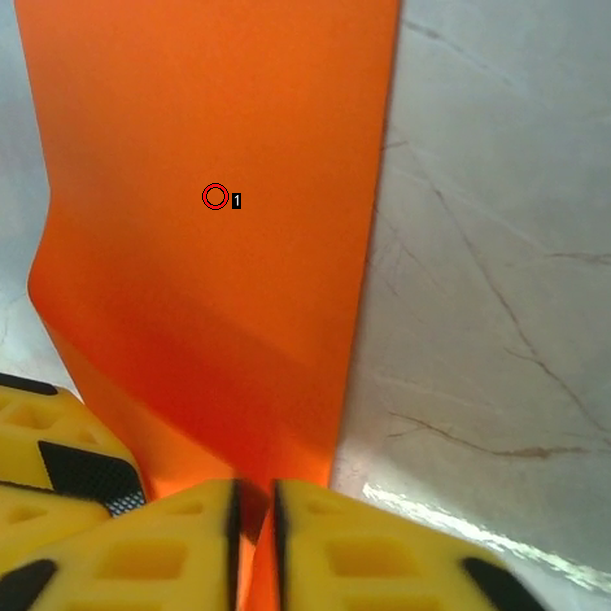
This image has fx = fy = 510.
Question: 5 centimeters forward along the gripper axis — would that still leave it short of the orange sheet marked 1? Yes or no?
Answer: No.

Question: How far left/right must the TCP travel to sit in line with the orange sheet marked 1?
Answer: 0.8 centimeters to the left.

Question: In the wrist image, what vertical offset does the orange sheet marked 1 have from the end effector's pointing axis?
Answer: 4.9 centimeters up.

